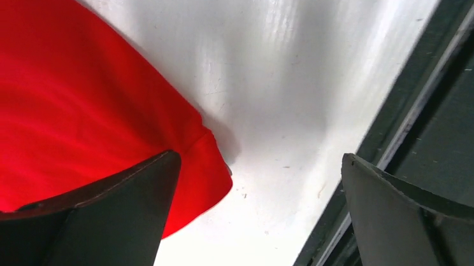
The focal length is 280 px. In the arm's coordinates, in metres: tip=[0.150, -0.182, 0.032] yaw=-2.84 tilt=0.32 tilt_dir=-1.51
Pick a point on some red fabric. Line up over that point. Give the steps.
Red fabric: at (94, 113)
Going straight down, the gripper lands at: (257, 134)
Gap right in the picture ≈ -0.083 m
Gap up in the picture ≈ 0.027 m
Picture right, in the arm's axes = (cos(yaw), sin(yaw)) = (cos(-2.84), sin(-2.84)) = (-0.955, -0.297)
Picture up, in the arm's axes = (-sin(yaw), cos(yaw)) = (0.297, -0.955)
Move = gap right × picture right + gap up × picture up = -0.083 × (-0.955, -0.297) + 0.027 × (0.297, -0.955) = (0.087, -0.001) m
Goal = tip + move = (0.150, -0.182) + (0.087, -0.001) = (0.237, -0.183) m
Length of the move = √(0.087² + (-0.001)²) = 0.087 m
Lined up to begin with (within 0.02 m)? 0.087 ≥ 0.02, so no
